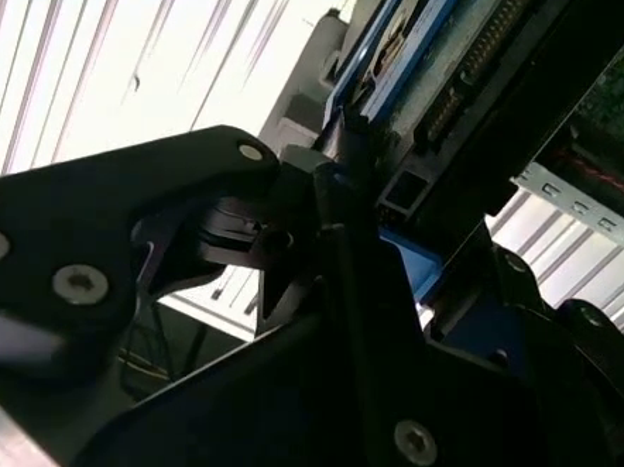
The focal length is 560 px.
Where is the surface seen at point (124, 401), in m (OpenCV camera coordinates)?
(-0.022, 0.020, 0.071)

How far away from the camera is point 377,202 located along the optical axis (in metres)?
0.12

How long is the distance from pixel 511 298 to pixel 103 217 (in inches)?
2.93

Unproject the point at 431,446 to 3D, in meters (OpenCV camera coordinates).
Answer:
(0.014, 0.025, 0.066)

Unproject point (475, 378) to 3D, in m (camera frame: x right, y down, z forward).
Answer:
(0.025, 0.022, 0.084)

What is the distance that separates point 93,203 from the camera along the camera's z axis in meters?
0.08

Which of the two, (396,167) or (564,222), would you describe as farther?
(564,222)

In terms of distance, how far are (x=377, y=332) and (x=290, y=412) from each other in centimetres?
1.7

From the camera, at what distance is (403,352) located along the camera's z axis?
0.08 m

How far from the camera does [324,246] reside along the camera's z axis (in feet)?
0.31

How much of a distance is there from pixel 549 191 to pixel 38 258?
0.30m

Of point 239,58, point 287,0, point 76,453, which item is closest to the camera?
point 76,453

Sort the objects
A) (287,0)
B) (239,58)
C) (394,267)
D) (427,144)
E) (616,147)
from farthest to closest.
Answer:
(239,58)
(287,0)
(616,147)
(427,144)
(394,267)

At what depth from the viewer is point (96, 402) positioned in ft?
0.23

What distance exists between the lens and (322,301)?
0.296 feet

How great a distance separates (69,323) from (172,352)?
1776 millimetres

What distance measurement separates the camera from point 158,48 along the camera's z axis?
0.48m

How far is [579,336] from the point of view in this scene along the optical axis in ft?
0.35

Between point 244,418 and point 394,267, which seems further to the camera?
point 394,267

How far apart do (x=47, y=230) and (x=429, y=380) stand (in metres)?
0.05

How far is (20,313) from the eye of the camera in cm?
6.5

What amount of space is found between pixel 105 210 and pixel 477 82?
74mm

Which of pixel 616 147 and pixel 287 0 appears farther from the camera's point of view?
pixel 287 0
